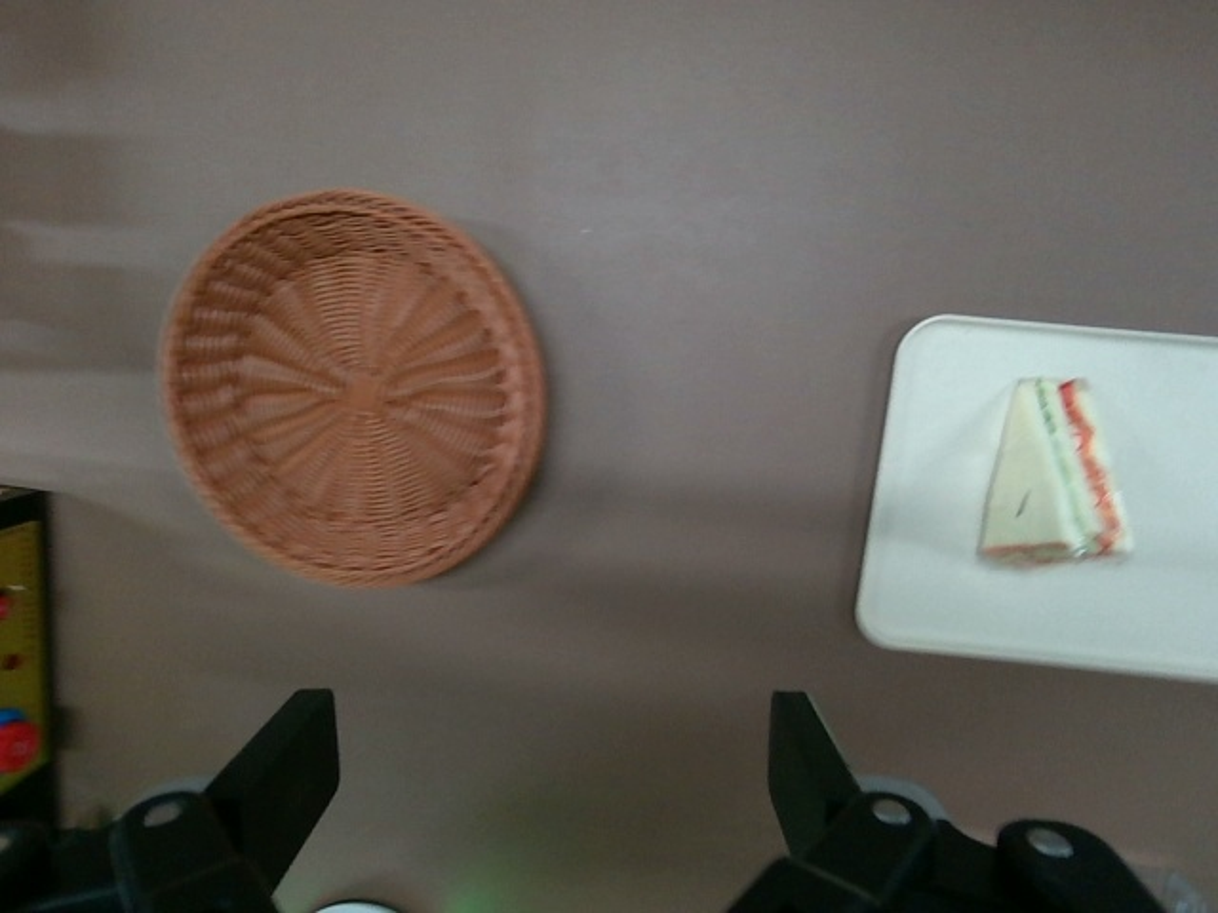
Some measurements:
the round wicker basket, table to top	5.7 cm.
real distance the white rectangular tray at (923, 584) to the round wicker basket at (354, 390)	47.9 cm.
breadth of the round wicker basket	29.0 cm.
